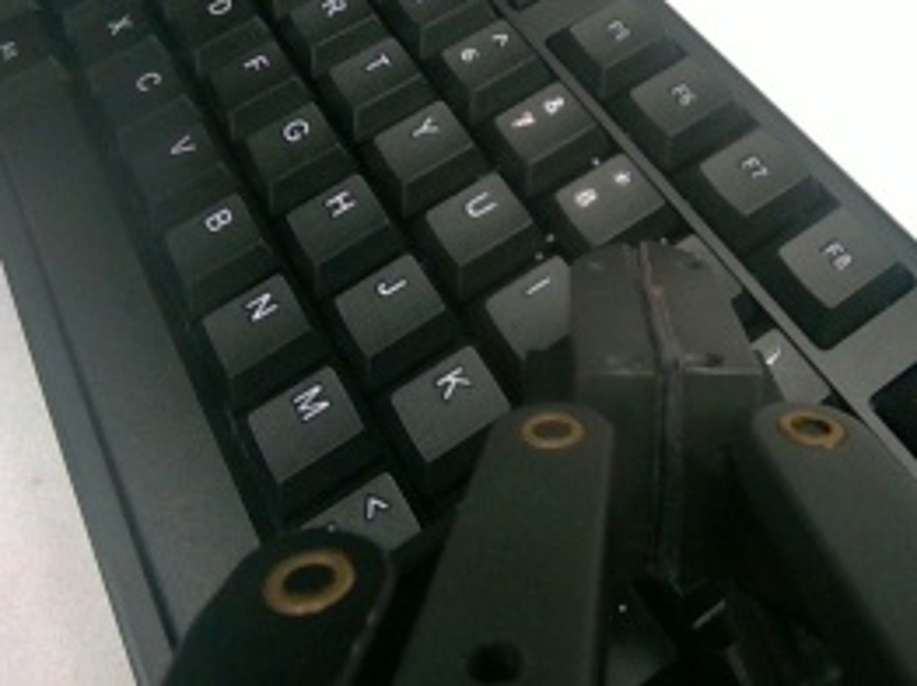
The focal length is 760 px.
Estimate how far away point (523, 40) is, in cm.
14.0
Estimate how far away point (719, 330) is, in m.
0.08
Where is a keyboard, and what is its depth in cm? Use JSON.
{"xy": [334, 92], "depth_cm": 13.8}
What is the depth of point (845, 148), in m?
0.15
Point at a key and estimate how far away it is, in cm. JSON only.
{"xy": [393, 320], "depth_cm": 11.5}
